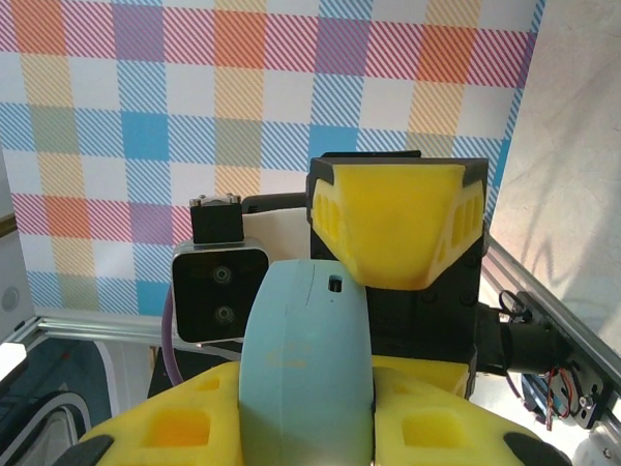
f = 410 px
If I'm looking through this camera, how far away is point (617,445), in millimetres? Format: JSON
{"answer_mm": 410}
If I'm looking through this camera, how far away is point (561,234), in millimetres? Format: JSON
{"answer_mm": 527}
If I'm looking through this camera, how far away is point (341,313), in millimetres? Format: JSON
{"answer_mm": 88}
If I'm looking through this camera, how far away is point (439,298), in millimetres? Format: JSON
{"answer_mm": 164}
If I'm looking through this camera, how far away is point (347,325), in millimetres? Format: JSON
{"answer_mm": 87}
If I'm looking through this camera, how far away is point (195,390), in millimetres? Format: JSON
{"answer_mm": 78}
